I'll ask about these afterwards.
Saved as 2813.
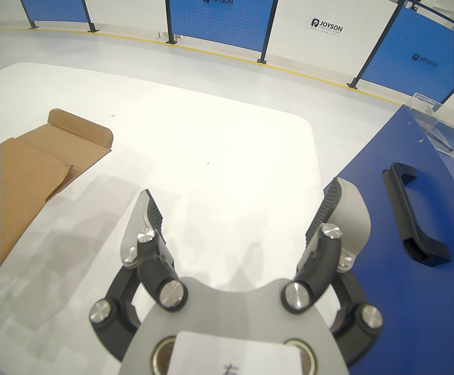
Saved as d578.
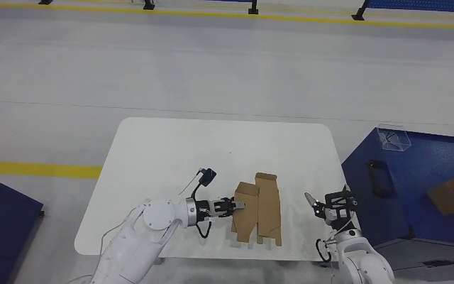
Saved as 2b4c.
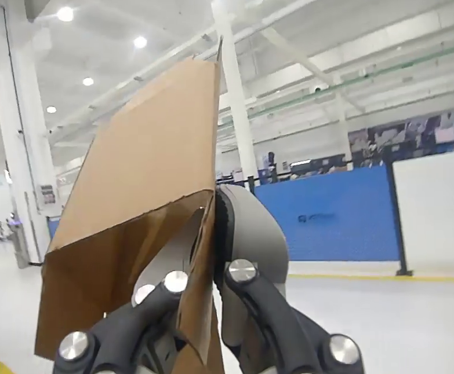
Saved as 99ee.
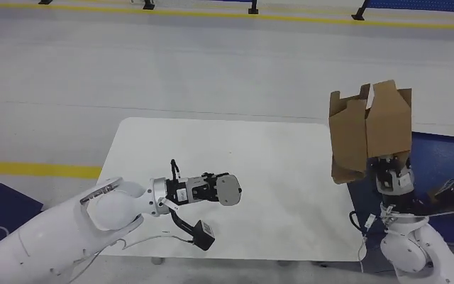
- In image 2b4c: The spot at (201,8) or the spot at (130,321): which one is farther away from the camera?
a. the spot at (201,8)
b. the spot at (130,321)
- a
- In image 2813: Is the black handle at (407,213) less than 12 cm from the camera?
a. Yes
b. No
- b
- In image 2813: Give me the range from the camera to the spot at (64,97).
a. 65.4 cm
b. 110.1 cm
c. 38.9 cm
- c
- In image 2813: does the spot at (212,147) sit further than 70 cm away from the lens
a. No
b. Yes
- a
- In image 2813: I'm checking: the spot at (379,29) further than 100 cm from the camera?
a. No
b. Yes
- b
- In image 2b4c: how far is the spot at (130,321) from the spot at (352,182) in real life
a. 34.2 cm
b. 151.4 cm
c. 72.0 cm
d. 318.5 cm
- d
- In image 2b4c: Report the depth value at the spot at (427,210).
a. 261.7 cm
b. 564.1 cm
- a
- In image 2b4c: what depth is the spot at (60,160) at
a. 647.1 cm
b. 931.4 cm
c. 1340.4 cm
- a
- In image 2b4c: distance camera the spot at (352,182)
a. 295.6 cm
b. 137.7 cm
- a
